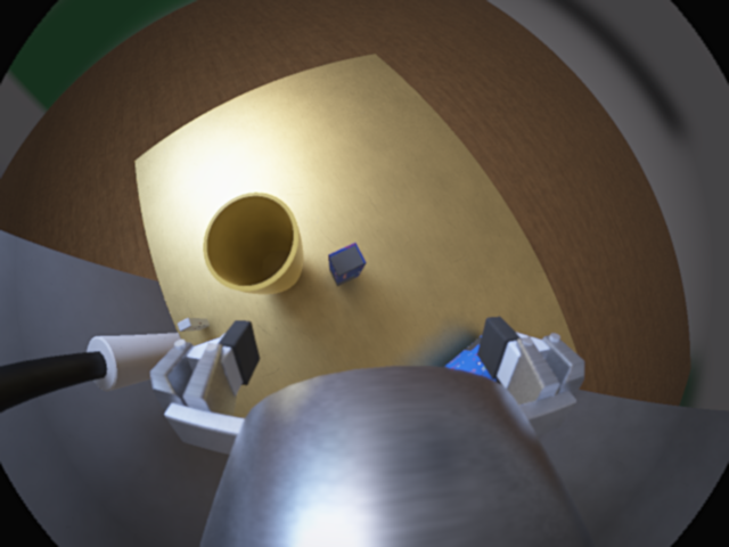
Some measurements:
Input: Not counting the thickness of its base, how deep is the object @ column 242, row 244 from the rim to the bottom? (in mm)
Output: 126 mm
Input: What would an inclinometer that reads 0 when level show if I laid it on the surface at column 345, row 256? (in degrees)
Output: 0 degrees
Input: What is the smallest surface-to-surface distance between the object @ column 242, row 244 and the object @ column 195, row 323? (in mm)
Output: 84 mm
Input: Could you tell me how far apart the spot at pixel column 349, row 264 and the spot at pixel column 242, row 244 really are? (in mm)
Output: 119 mm
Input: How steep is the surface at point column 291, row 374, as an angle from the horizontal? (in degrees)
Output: 0 degrees
